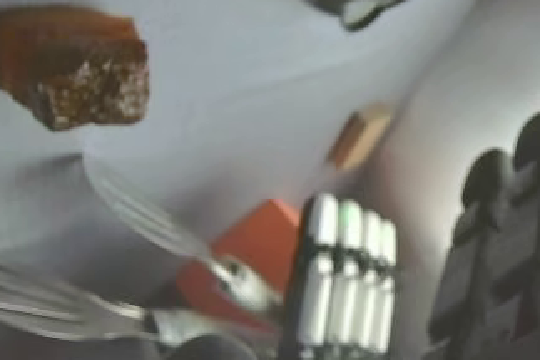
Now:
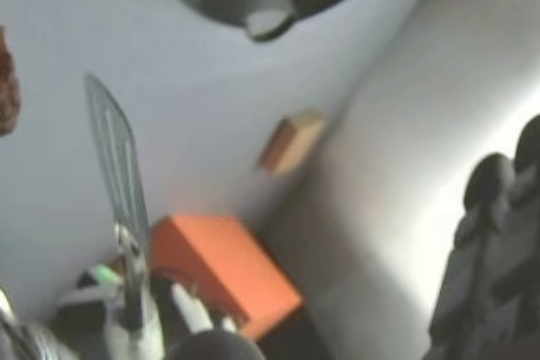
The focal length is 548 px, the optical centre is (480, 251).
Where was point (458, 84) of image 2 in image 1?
[523, 72]
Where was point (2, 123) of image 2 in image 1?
[136, 109]
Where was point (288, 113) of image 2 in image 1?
[358, 107]
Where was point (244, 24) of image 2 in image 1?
[341, 12]
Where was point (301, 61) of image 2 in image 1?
[376, 54]
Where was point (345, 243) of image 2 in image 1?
[405, 237]
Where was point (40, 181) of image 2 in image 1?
[143, 176]
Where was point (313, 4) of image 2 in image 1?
out of view
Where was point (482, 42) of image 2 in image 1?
out of view
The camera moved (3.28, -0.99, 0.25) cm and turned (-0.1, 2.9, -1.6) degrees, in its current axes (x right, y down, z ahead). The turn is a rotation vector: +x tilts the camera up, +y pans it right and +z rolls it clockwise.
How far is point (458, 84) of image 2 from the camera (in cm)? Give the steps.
Same point in image 1: (523, 72)
Lens distortion: small
With the camera's turn undone = (523, 72) rotated by (0.1, -2.9, 1.6) degrees = (500, 72)
Parallax in x = 500 - 458 = 42 px
Pixels from centre = 500 - 480 = 20 px
Depth = (focal length * move right - pixels from centre * move ahead) / parallax = (548 * 3.28 - 20 * 0.25) / 42 = (1797.44 - 5) / 42 = 1792.44 / 42 = 42.7 cm
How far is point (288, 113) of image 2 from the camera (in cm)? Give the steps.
Same point in image 1: (358, 107)
Lens distortion: small
With the camera's turn undone = (358, 107) rotated by (0.1, -2.9, 1.6) degrees = (333, 100)
Parallax in x = 333 - 288 = 45 px
Pixels from centre = 333 - 480 = -147 px
Depth = (focal length * move right - pixels from centre * move ahead) / parallax = (548 * 3.28 - (-147) * 0.25) / 45 = (1797.44 - (-36.75)) / 45 = 1834.19 / 45 = 40.8 cm
